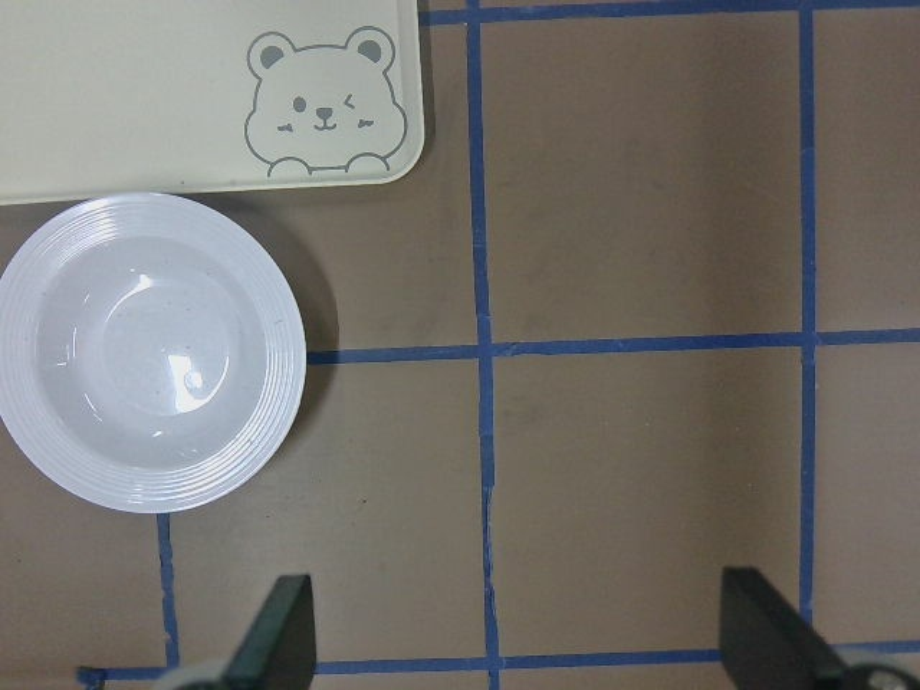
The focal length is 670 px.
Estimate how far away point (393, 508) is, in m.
0.501
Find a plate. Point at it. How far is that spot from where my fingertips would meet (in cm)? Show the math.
Where the fingertips would meet: at (512, 585), depth ≈ 16.0 cm
Plate: at (154, 345), depth ≈ 48.9 cm
Forward = object depth − fingertip depth = 48.9 − 16.0 = 32.9 cm
Right of the fingertips ≈ -23.7 cm
Down from the fingertips ≈ -5.7 cm
Straight-line distance = √(forward² + right² + down²) = √(32.9² + (-23.7)² + (-5.7)²) = 40.9 cm
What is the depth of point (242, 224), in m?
0.487
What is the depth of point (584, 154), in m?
0.482
